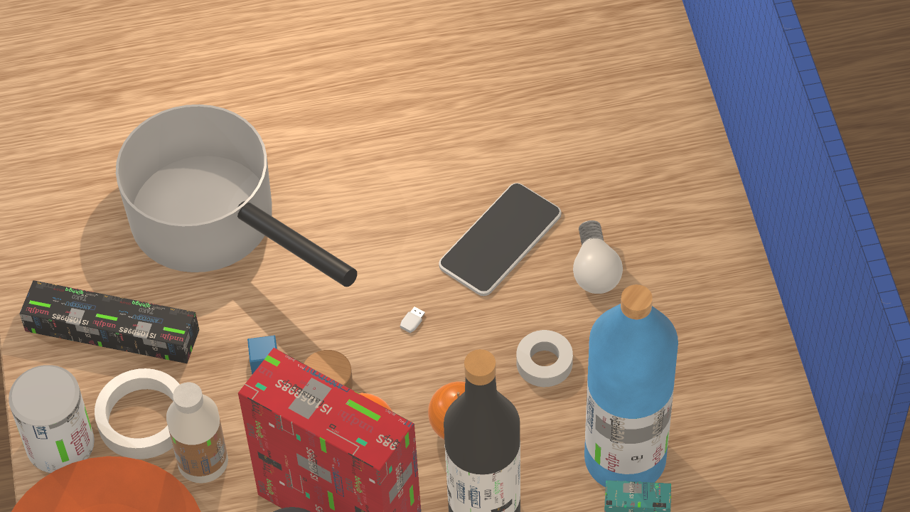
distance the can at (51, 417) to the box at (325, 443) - 32 cm.
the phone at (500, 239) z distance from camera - 266 cm.
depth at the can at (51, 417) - 243 cm.
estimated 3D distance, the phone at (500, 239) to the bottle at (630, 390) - 40 cm.
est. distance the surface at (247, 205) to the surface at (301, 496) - 35 cm.
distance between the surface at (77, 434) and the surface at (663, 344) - 64 cm.
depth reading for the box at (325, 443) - 229 cm.
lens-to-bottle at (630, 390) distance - 231 cm.
